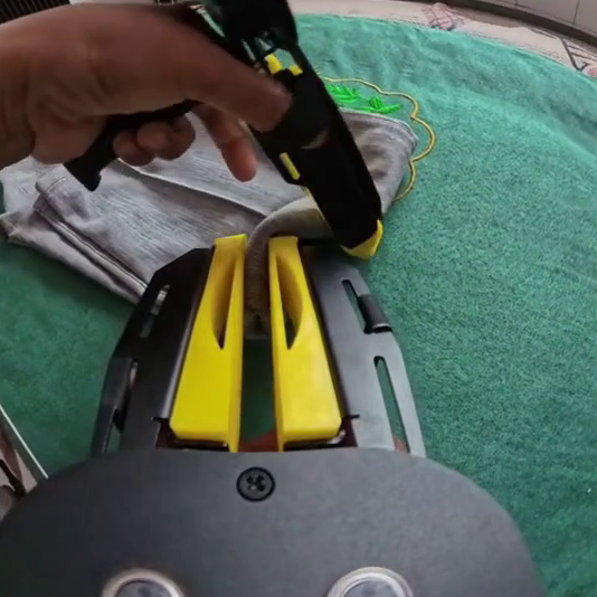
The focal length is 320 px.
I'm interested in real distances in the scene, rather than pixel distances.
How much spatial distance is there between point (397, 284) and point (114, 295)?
0.29m

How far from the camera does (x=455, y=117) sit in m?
0.37

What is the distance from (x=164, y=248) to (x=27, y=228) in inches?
10.22

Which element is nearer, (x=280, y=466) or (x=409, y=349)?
(x=280, y=466)

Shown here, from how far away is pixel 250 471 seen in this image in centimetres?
5.3

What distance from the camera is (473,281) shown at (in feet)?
0.90

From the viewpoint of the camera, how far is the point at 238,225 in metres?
0.31

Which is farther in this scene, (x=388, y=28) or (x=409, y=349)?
(x=388, y=28)

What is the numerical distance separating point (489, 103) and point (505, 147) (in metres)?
0.11

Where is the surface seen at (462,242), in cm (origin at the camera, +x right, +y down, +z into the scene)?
(16.3, -5.1, 29.0)

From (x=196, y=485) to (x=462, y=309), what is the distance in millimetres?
271

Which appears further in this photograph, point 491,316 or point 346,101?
point 346,101

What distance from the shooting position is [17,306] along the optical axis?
0.32 m

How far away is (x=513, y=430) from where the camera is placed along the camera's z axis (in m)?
0.22

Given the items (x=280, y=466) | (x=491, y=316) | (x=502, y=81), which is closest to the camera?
(x=280, y=466)

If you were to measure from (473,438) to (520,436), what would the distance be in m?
0.04

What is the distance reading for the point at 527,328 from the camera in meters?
0.25

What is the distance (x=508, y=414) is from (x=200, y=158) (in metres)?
0.42

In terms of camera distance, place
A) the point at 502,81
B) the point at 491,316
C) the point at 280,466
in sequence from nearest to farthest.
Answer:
the point at 280,466
the point at 491,316
the point at 502,81

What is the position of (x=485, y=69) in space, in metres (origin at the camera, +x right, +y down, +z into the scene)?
(0.345, -0.380, 0.409)

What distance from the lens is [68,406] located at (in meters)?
0.26

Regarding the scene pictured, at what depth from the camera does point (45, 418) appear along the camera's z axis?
0.26 meters

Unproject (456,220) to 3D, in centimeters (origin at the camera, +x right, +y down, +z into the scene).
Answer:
(16.5, -7.5, 30.0)
